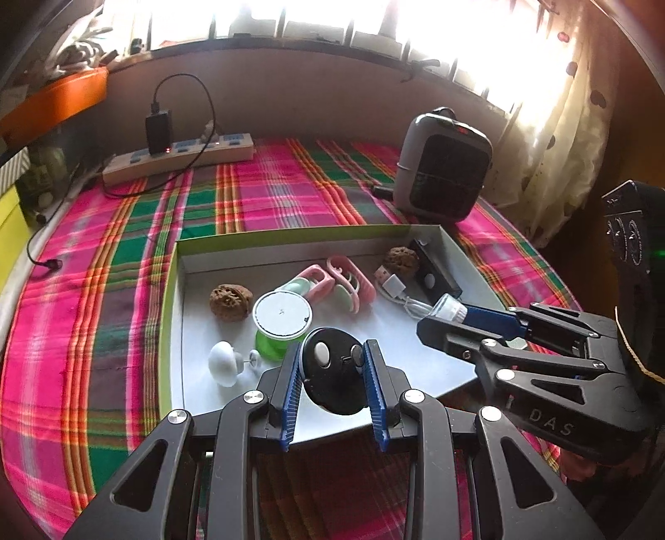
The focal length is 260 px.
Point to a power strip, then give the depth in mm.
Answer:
(179, 160), 300 mm

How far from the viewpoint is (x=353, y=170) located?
38.6 centimetres

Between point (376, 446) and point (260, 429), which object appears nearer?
point (260, 429)

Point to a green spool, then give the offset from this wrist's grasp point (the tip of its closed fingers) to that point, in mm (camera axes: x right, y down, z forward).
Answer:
(281, 328), offset (-27, -10, 5)

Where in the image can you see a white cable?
(395,289)

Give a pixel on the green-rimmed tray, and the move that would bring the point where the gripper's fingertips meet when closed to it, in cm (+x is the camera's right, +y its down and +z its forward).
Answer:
[168,299], offset (-10.0, -2.4, 0.4)

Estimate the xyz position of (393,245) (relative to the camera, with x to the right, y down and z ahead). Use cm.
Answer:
(5.8, -3.5, 23.8)

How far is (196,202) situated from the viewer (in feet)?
0.839

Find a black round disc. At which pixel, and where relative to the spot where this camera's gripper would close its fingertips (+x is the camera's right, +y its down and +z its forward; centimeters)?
[335,384], offset (0.2, 0.8, -2.9)

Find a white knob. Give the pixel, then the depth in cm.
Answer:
[225, 368], 12.3 cm

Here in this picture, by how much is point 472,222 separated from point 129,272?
44.1 cm

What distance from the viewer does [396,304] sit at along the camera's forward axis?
0.205 metres

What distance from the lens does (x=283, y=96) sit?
1.335 ft

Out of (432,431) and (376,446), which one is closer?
(432,431)

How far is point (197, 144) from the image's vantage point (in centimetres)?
32.5

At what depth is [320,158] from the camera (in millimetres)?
401

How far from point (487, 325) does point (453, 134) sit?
0.216 m

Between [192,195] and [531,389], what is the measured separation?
13.61 inches

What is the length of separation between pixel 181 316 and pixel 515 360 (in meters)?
0.199

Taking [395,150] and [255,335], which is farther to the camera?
[395,150]

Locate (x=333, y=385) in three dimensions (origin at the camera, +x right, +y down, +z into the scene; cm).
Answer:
(0.1, 4.3, 10.1)

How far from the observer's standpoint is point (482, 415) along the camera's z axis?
63 millimetres

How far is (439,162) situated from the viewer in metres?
0.253
